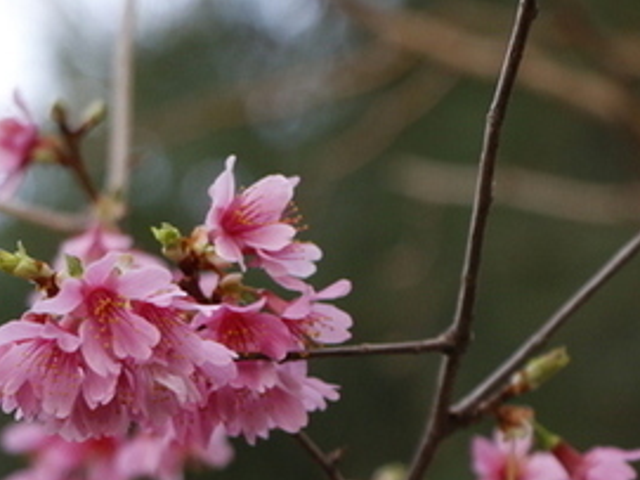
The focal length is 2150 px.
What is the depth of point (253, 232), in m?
0.444
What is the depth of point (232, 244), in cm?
44.2
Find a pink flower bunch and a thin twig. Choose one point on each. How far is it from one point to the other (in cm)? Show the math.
Pink flower bunch: pixel (171, 329), depth ≈ 42.5 cm
Thin twig: pixel (360, 351), depth ≈ 44.1 cm
Gap in the image plane ≈ 3.9 cm
Depth gap = 44.1 - 42.5 = 1.6 cm
Total distance = √(gap in the image plane² + depth gap²) = √(3.9² + 1.6²) = 4.2 cm
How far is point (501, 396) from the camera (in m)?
0.489
